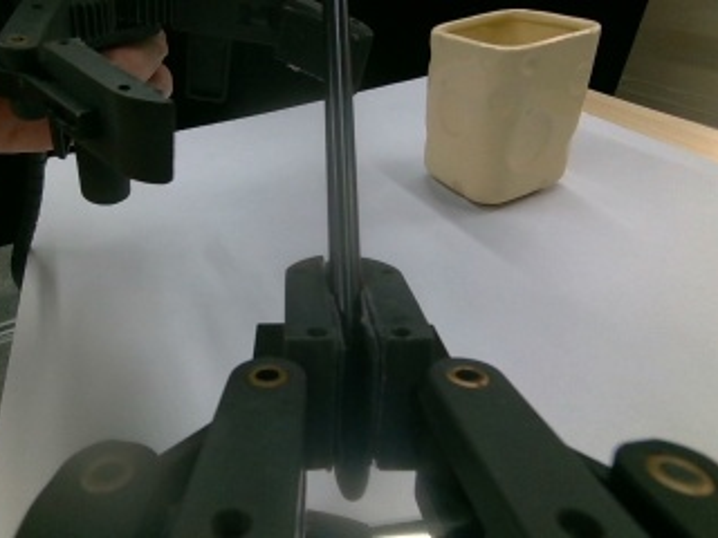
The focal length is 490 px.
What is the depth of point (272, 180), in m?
0.412
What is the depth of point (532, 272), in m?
0.283
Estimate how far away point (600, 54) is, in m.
1.125
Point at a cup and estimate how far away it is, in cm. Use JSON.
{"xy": [510, 54], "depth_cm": 27.5}
